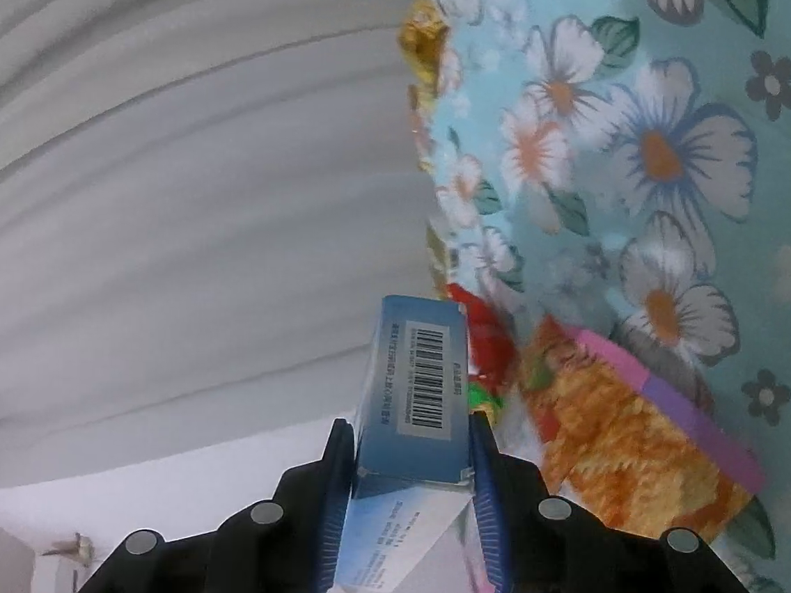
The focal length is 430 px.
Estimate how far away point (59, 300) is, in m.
0.940
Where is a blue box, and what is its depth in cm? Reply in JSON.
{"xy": [412, 483], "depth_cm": 10.4}
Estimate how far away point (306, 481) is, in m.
0.092
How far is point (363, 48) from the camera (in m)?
0.823
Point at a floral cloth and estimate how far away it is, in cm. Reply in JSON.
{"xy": [722, 40], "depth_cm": 6.9}
